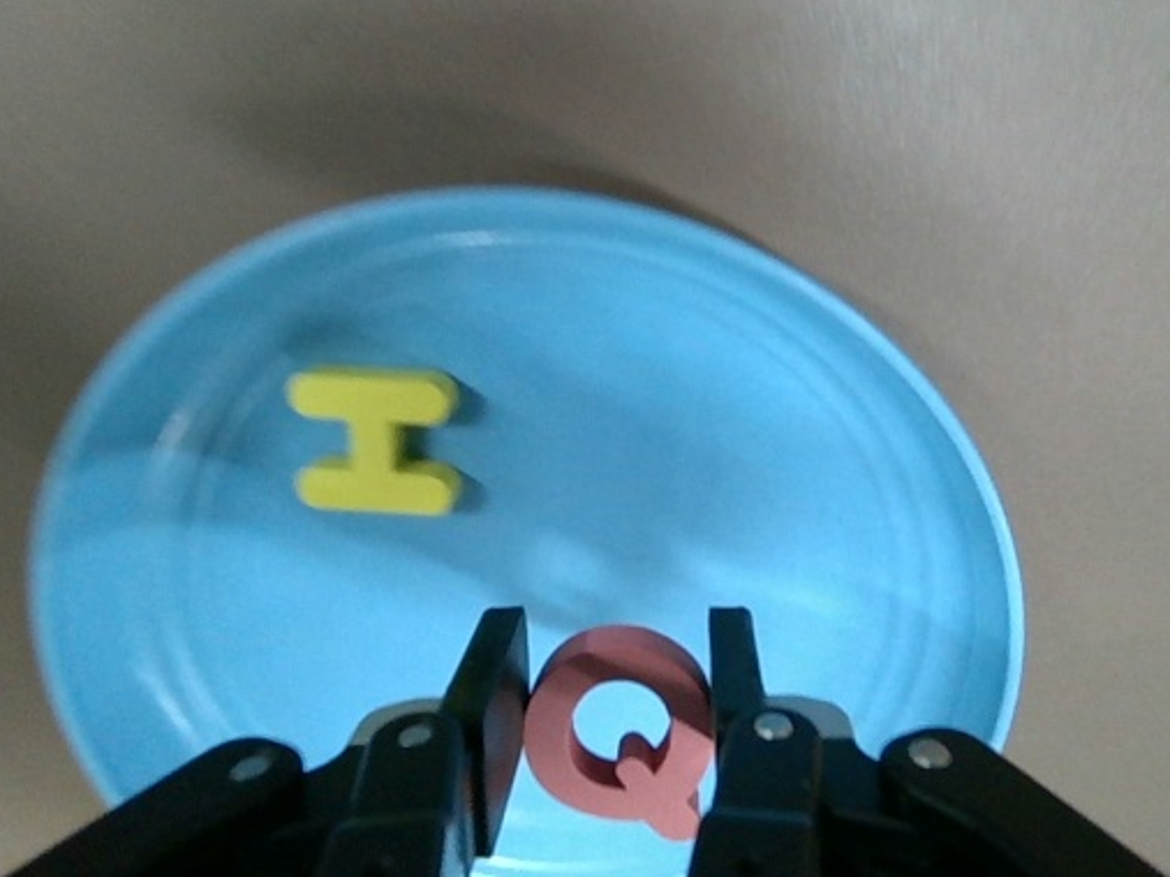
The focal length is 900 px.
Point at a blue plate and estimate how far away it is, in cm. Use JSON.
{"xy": [683, 436], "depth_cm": 18.6}
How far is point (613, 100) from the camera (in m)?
0.168
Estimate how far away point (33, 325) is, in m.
0.183
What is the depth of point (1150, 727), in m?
0.213
